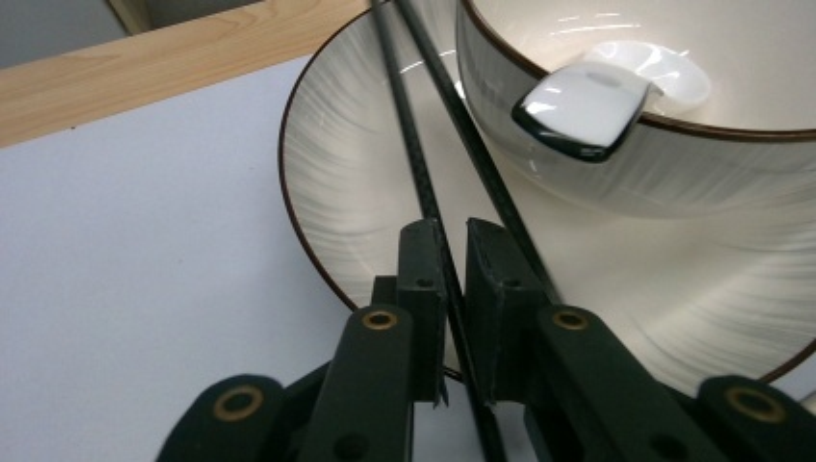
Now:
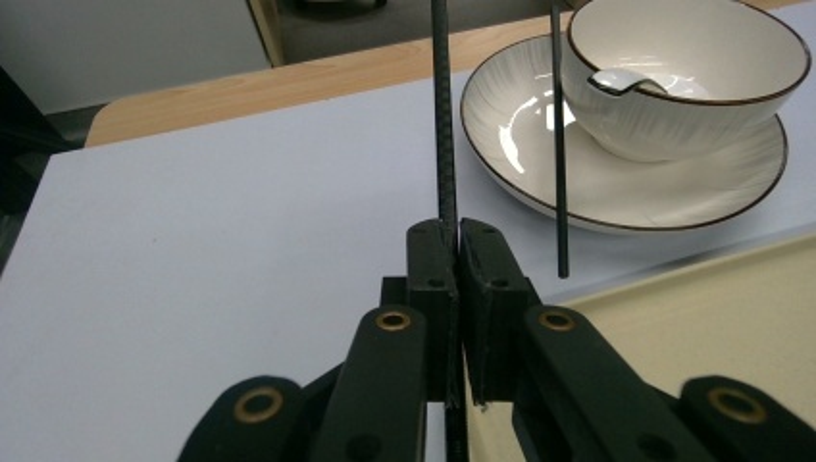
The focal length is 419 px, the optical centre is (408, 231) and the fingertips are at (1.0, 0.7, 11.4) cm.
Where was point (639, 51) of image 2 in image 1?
[593, 7]
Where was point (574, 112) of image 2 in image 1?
[491, 144]
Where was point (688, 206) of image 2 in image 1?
[698, 294]
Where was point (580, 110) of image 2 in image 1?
[501, 145]
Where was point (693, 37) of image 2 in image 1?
out of view
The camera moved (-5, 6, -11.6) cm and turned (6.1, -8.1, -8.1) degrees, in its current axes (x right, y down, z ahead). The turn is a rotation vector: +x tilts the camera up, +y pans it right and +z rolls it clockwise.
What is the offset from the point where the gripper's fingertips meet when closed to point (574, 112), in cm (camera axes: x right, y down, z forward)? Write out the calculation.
Match in image 1: (491, 144)
Lens distortion: small
Without the rotation = (491, 144) rotated by (-6.1, 8.1, 8.1) degrees = (562, 204)
Parallax in y = 204 - 112 = 92 px
Pixels from centre = 204 - 231 = -27 px
Depth = (focal length · move down - pixels from centre · move ahead) / parallax = (419 · 6 - (-27) · (-11.6)) / 92 = (2514 - 313.2) / 92 = 2200.8 / 92 = 23.9 cm
Right of the camera = (x - centre x) · depth / focal length = (574 - 408) · 23.9 / 419 = 9.5 cm
Down from the camera = (y - centre y) · depth / focal length = (112 - 231) · 23.9 / 419 = -6.8 cm
Offset = (right, down, depth) - fingertips = (9.5, -6.8, 23.9) - (1.0, 0.7, 11.4) = (8.5, -7.5, 12.5) cm
If I closed now, would that point be between the fingertips? no
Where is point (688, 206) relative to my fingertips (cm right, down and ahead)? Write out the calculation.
Match in image 1: (698, 294)
Lens distortion: small
Without the rotation = (698, 294) rotated by (-6.1, 8.1, 8.1) degrees = (789, 403)
Parallax in y = 403 - 206 = 197 px
Pixels from centre = 403 - 231 = 172 px
Depth = (focal length · move down - pixels from centre · move ahead) / parallax = (419 · 6 - 172 · (-11.6)) / 197 = (2514 - (-1995.2)) / 197 = 4509.2 / 197 = 22.9 cm
Right of the camera = (x - centre x) · depth / focal length = (688 - 408) · 22.9 / 419 = 15.3 cm
Down from the camera = (y - centre y) · depth / focal length = (206 - 231) · 22.9 / 419 = -1.4 cm
Offset = (right, down, depth) - fingertips = (15.3, -1.4, 22.9) - (1.0, 0.7, 11.4) = (14.3, -2.1, 11.5) cm
If I closed now, would that point be between the fingertips? no
